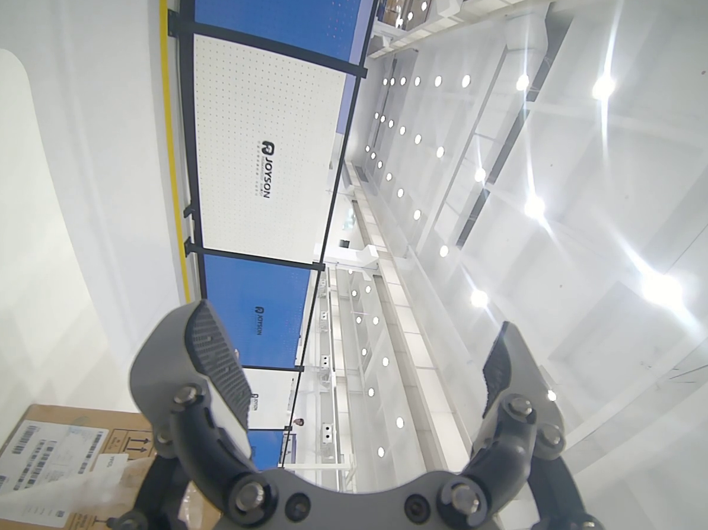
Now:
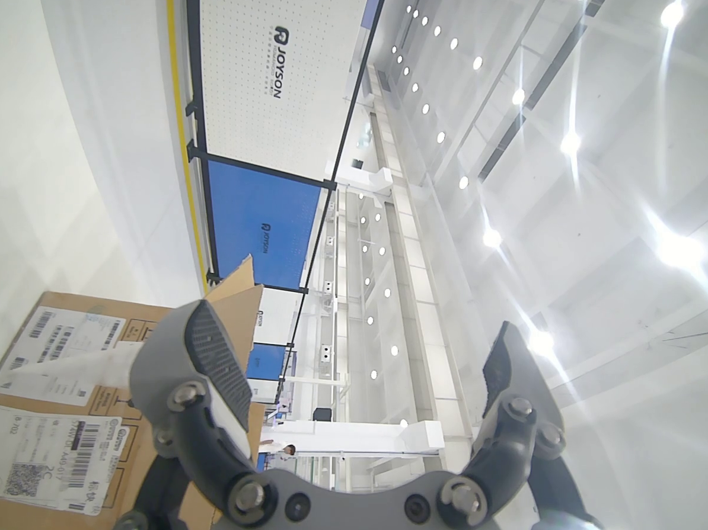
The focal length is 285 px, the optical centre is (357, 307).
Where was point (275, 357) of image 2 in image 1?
[273, 443]
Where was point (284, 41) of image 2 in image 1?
[270, 152]
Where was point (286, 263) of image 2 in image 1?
[280, 342]
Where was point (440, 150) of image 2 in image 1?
[418, 225]
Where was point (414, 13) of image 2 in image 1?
[381, 119]
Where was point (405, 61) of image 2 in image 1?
[378, 156]
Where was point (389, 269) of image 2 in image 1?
[384, 338]
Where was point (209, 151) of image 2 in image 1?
[205, 246]
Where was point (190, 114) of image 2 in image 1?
[188, 216]
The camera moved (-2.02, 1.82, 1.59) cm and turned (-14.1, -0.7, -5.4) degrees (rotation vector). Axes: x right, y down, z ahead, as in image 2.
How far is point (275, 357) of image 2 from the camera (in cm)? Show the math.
In image 1: (273, 443)
Lens distortion: small
With the camera's turn undone = (273, 443) rotated by (14.1, 0.7, 5.4) degrees = (275, 357)
Parallax in x = 275 - 275 = 0 px, too small to triangulate
Depth by eye ≈ 444.0 cm
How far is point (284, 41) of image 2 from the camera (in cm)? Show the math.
In image 1: (270, 152)
Lens distortion: too large to triangulate
Depth by eye ≈ 166.5 cm
